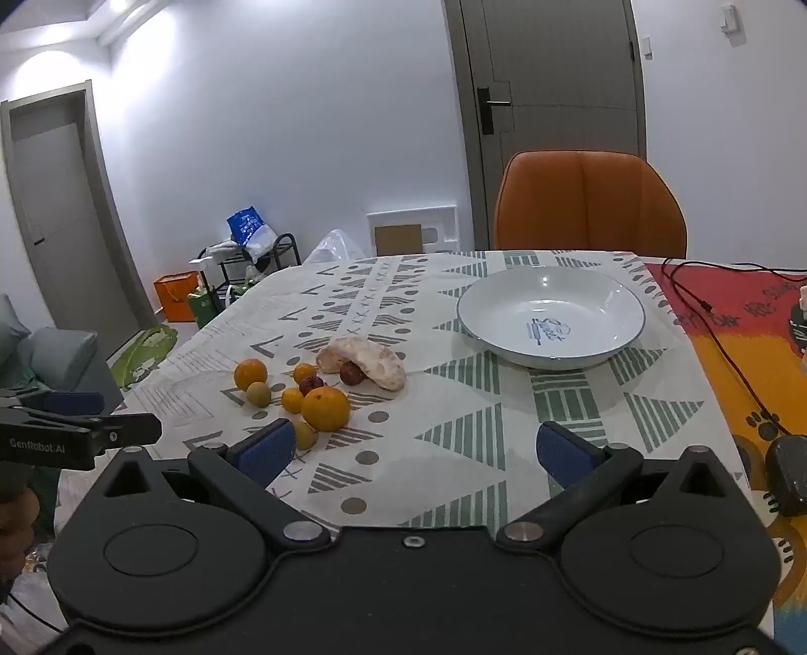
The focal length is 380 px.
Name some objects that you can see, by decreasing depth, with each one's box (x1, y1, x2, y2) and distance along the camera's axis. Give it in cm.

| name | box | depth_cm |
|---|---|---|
| orange box | [154, 272, 198, 322] | 221.7 |
| white plastic bag | [205, 240, 241, 264] | 194.5 |
| white plastic bag | [245, 224, 277, 261] | 190.8 |
| white plastic bag | [304, 229, 366, 264] | 178.5 |
| gray door | [460, 0, 644, 221] | 132.9 |
| orange leather chair | [494, 151, 686, 258] | 77.3 |
| white enamel plate | [457, 266, 646, 370] | 42.2 |
| orange fruit | [293, 363, 317, 385] | 37.6 |
| orange fruit | [234, 359, 268, 391] | 37.1 |
| dark red fruit | [339, 361, 367, 386] | 37.0 |
| beige flat bread | [316, 336, 406, 391] | 36.9 |
| small yellow fruit | [246, 381, 272, 408] | 35.5 |
| dark red fruit | [299, 376, 325, 396] | 35.5 |
| small yellow fruit | [281, 387, 304, 414] | 34.2 |
| orange fruit | [302, 386, 351, 432] | 31.0 |
| small yellow fruit | [293, 421, 317, 451] | 30.1 |

